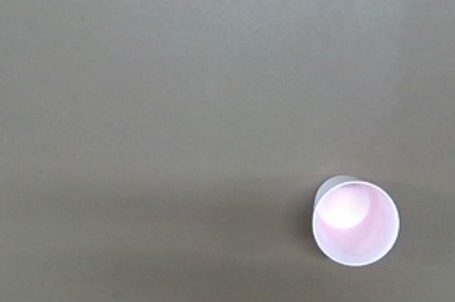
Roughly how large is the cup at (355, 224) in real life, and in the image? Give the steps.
Physical size ≈ 8.8 cm
Endpoints: (355, 179), (355, 265)
Apparent size = 265 - 179 = 86 px
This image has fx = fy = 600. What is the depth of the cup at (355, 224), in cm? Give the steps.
Distance = focal length · physical size / apparent size = 600 · 8.8 / 86 = 61.4 cm
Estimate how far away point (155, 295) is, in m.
0.623
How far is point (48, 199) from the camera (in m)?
0.615
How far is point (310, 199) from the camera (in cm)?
60.9
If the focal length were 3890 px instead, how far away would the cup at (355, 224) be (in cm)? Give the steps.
Distance = focal length · physical size / apparent size = 3890 · 8.8 / 86 = 398.0 cm
